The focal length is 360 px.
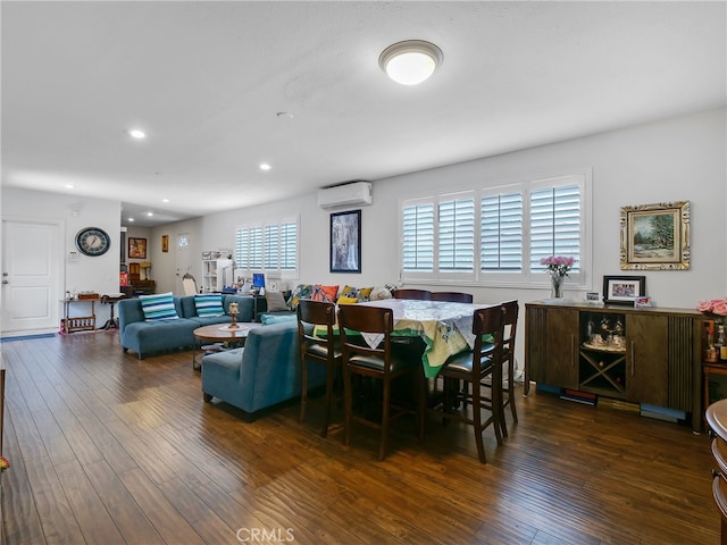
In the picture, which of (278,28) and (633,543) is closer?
(633,543)

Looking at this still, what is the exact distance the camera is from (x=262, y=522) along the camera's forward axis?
173 cm

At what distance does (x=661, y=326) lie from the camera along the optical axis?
2.89m

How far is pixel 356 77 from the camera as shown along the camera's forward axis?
2547 mm

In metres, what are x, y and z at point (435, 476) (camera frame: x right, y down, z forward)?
(0.43, 1.20, 2.12)

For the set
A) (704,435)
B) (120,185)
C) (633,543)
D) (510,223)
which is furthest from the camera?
(120,185)

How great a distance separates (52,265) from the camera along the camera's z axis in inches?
265

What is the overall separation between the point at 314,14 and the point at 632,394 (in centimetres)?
366

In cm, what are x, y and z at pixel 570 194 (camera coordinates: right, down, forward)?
(214, -80, 370)

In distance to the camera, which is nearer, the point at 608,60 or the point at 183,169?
the point at 608,60

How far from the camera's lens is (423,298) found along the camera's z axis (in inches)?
150

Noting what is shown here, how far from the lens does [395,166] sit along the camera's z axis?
470 centimetres

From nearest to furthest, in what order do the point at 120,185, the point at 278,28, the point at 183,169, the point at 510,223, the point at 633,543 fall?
the point at 633,543, the point at 278,28, the point at 510,223, the point at 183,169, the point at 120,185

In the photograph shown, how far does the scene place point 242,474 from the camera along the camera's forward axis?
2135mm

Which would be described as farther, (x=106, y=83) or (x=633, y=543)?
(x=106, y=83)

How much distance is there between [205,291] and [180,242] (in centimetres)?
216

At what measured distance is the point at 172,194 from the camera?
6551 mm

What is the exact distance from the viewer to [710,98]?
2.83 meters

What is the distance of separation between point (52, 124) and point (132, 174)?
1.89 m

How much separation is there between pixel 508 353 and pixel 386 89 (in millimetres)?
2186

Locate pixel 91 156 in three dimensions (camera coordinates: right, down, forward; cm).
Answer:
(-331, -142, 436)

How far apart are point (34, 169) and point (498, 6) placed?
616 cm

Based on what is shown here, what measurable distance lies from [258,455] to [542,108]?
3.43 metres
